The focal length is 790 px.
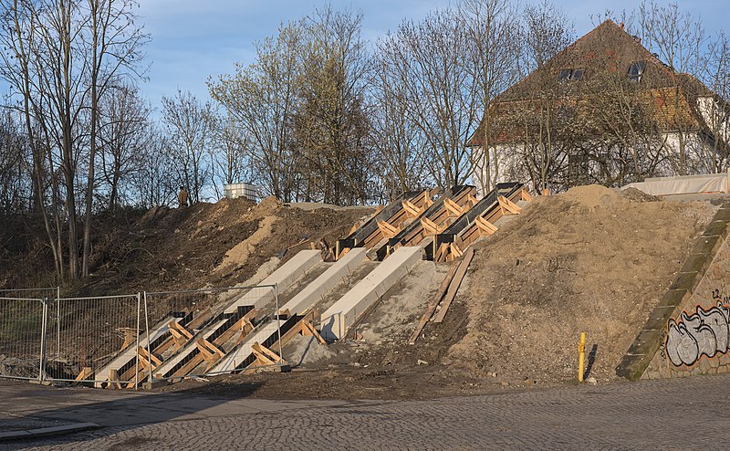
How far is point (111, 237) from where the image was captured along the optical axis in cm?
3092

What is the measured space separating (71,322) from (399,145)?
72.2 feet

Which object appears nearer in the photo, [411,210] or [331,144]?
[411,210]

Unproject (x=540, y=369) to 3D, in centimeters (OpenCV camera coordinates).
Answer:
(366, 300, 1655)

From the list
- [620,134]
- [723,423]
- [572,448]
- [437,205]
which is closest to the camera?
[572,448]

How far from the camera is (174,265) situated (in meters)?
28.1

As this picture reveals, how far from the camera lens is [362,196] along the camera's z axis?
41062mm

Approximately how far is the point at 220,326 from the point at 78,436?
9277 mm

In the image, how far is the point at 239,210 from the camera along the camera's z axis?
31.6 meters

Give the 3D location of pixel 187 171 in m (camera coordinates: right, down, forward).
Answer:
(-12.01, -3.67, 53.66)

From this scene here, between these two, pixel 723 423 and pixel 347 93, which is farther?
pixel 347 93

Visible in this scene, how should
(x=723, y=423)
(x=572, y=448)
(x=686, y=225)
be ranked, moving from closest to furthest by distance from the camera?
(x=572, y=448)
(x=723, y=423)
(x=686, y=225)

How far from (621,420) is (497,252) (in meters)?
9.92

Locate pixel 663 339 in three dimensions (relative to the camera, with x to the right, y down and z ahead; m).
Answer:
(6.31, 2.40, 16.73)

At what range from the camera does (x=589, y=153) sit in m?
39.9

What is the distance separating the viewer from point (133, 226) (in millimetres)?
33750

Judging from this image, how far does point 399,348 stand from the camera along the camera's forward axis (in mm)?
18078

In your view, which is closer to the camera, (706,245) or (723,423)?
(723,423)

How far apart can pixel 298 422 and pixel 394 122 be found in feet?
92.6

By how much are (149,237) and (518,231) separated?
15.7 metres

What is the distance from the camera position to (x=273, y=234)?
28297 mm

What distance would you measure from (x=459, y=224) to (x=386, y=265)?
11.3ft

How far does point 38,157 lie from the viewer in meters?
28.5
